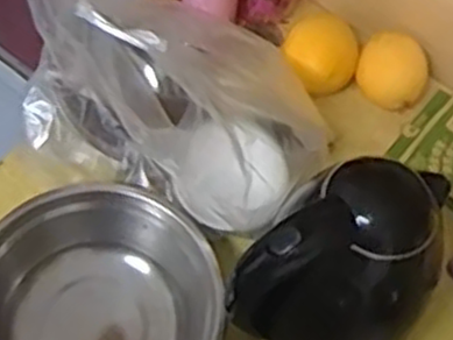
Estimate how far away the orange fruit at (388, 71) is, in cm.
97.3
